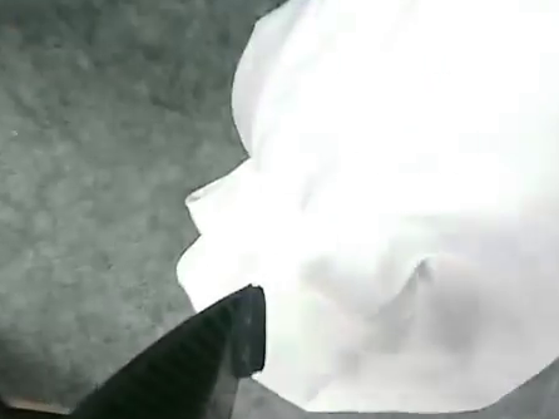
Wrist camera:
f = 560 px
how far is the spot at pixel (251, 35) from the spot at pixel (84, 1) in real life
Answer in mm. about 58 millimetres
Depth of the spot at pixel (67, 365) from the viewer in mm? about 257 millimetres
What's the range from the camera to the spot at pixel (251, 35) in mm? about 203 millimetres
Seen from the camera, which is farther off, the spot at pixel (158, 58) or the spot at pixel (255, 335)? the spot at pixel (158, 58)
Please tell me the depth of the spot at pixel (196, 68) as seen from the camera. Answer in mm. about 207 millimetres
Depth check: which is nearer the camera, the spot at pixel (62, 241) or the spot at pixel (84, 1)? the spot at pixel (84, 1)
